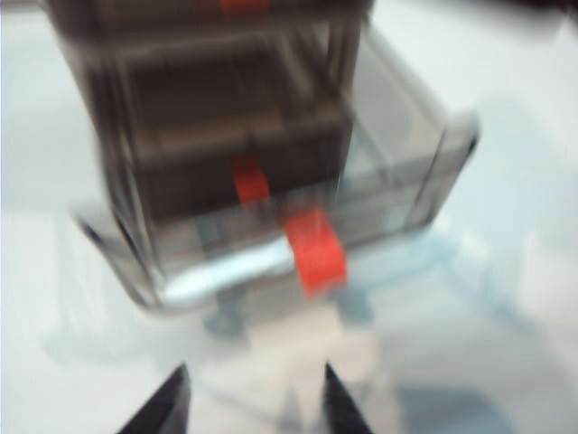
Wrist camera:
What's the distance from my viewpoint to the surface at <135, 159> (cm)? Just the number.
19.7
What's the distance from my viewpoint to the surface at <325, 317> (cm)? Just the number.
21.2
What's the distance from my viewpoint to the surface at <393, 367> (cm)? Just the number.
19.8
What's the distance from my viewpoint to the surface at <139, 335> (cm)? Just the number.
20.3
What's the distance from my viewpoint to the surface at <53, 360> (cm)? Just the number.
19.3
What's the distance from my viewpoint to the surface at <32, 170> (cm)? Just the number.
27.0
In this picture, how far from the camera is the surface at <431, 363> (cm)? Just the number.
20.0
